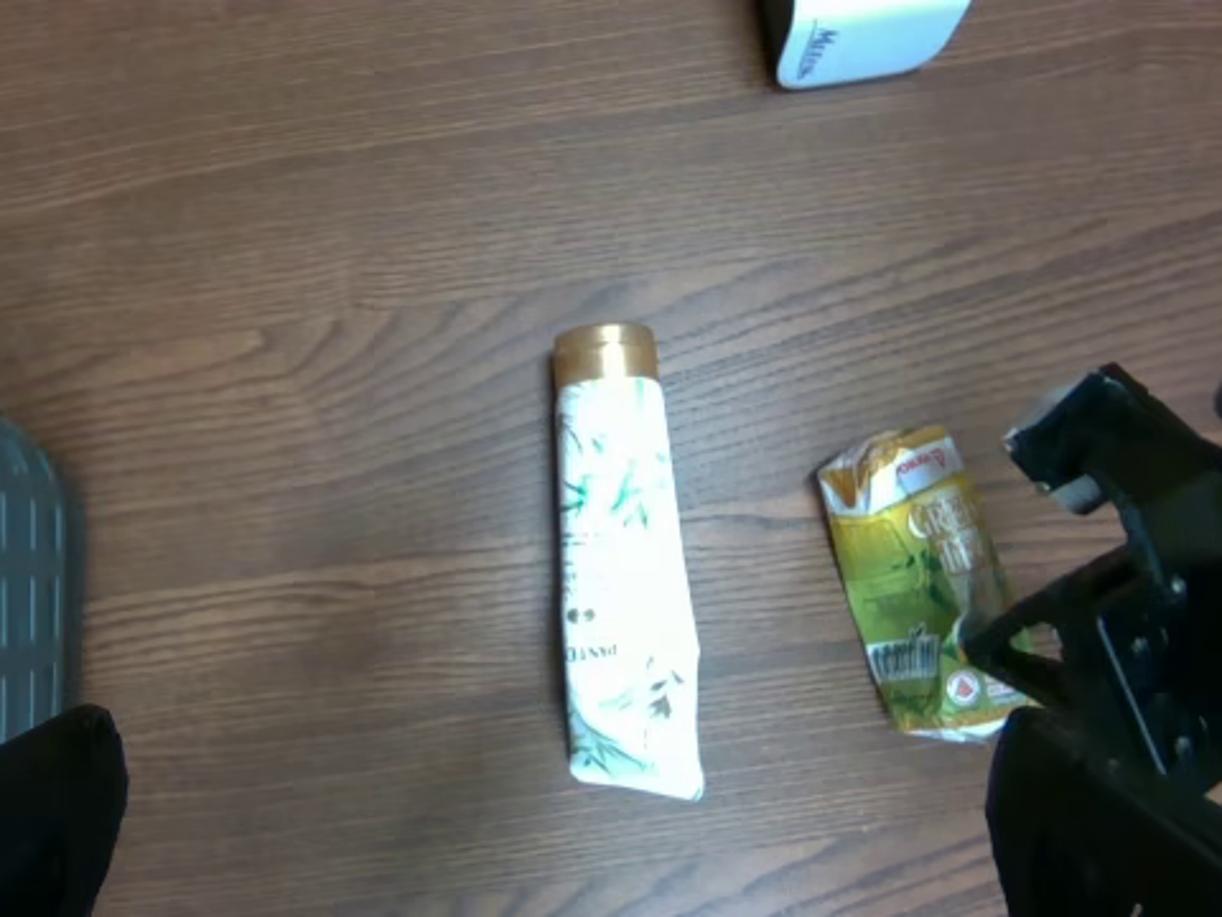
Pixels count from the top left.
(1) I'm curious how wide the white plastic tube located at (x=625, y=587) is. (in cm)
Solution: 5.3
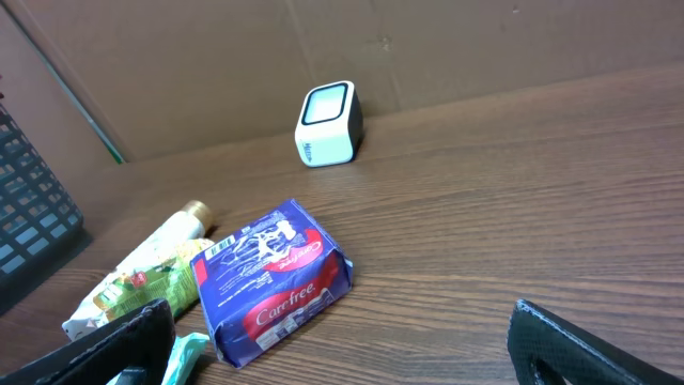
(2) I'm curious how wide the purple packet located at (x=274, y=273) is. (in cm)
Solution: 12.3
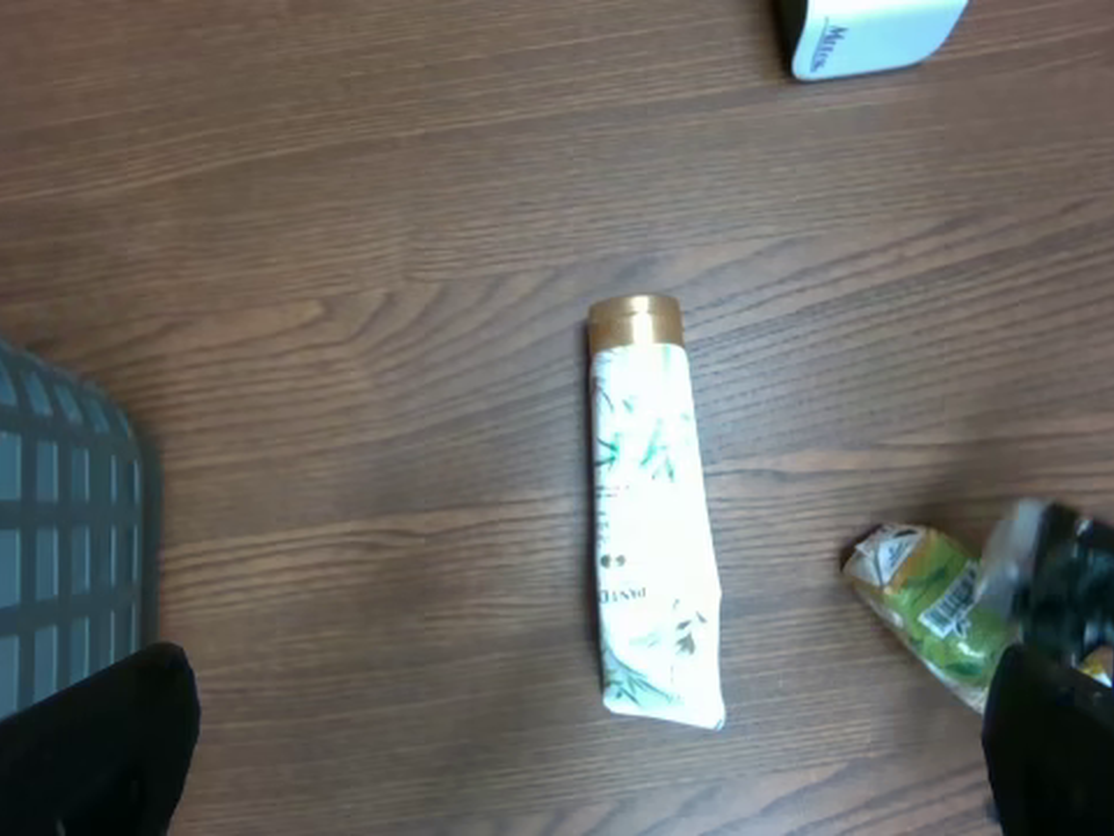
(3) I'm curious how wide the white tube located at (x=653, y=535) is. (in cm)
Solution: 5.3
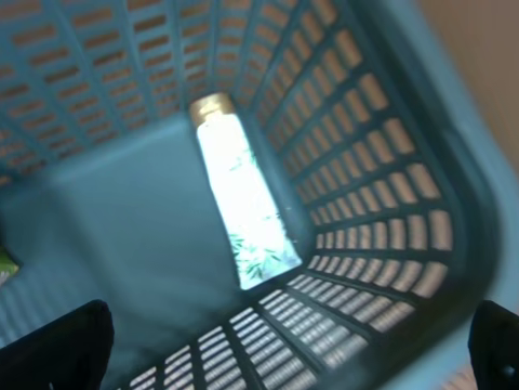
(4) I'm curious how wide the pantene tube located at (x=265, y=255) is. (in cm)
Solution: 5.7
